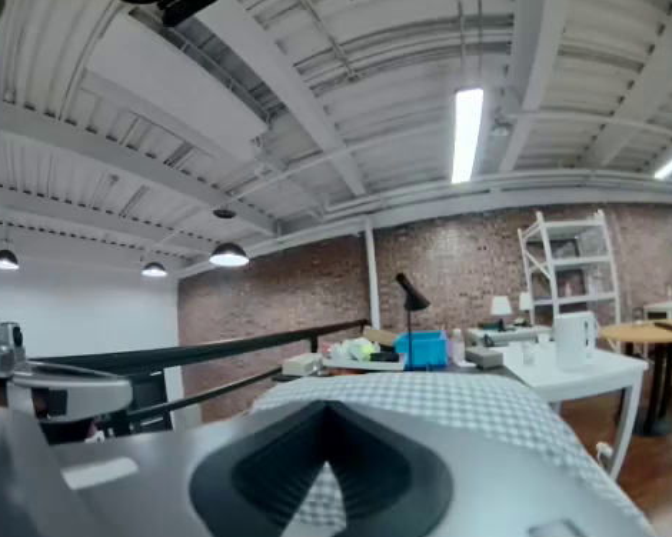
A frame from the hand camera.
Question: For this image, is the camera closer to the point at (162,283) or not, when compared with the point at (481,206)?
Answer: nope

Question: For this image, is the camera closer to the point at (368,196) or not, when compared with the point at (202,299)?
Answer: yep

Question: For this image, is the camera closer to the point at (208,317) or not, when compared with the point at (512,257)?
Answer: nope

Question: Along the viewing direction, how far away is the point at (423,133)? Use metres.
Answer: The camera is 2.21 meters from the point at (423,133).

